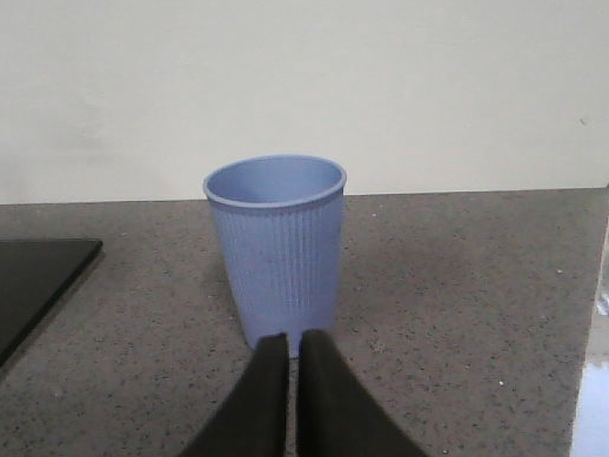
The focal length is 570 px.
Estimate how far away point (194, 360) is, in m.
0.355
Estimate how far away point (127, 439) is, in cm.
30.0
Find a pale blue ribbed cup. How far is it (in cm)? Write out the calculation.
Position in the image: (276, 249)
Opposite edges: (221, 250), (338, 259)
Apparent size = sqrt((338 - 221)^2 + (259 - 250)^2) = 117 px
Actual size ≈ 6.7 cm
Depth = focal length * actual size / apparent size = 570 * 6.7 / 117 = 32.6 cm
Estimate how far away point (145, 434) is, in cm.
30.2
